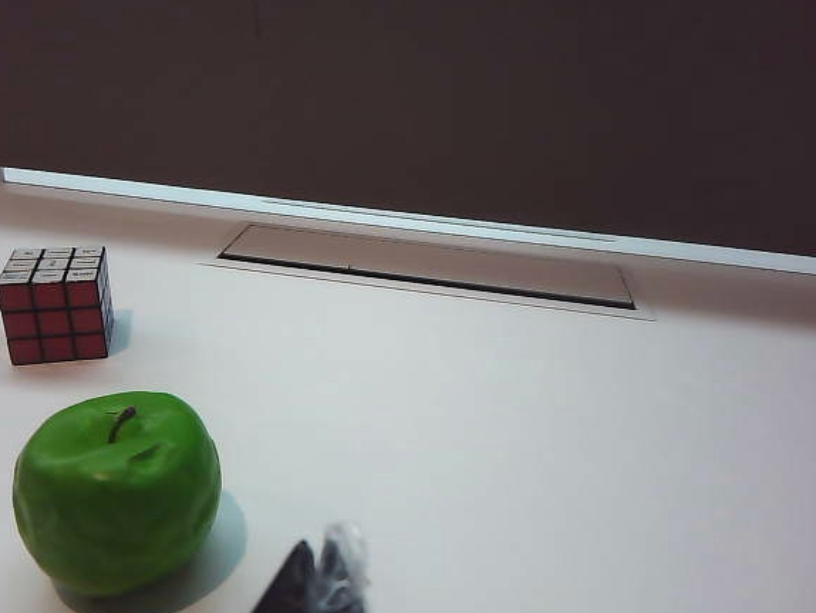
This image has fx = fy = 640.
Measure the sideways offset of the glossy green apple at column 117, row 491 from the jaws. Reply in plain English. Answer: That's 90 millimeters left.
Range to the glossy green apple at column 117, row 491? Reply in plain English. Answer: It's 239 millimeters away.
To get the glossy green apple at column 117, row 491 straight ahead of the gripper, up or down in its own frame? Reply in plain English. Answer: The gripper should go down.
